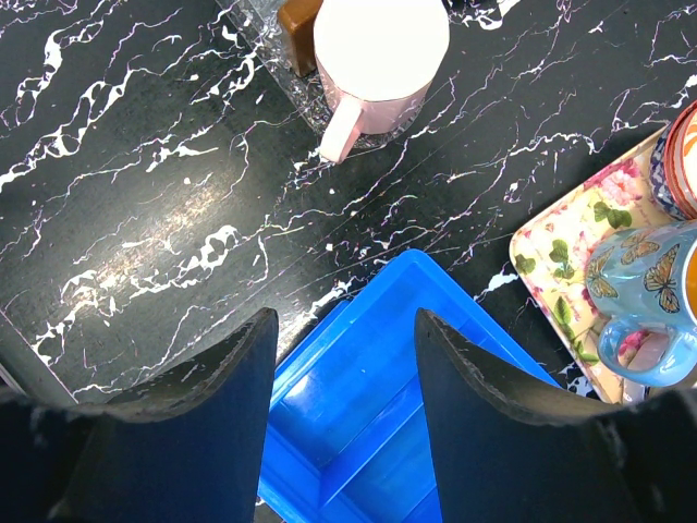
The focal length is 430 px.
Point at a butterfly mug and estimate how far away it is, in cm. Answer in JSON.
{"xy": [637, 283], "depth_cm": 30.5}
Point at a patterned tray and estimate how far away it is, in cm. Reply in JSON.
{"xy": [552, 245], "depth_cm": 37.9}
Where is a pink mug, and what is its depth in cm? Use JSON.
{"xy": [381, 49], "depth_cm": 25.9}
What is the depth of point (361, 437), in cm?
36.3
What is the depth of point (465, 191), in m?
0.379
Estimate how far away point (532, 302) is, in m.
0.383
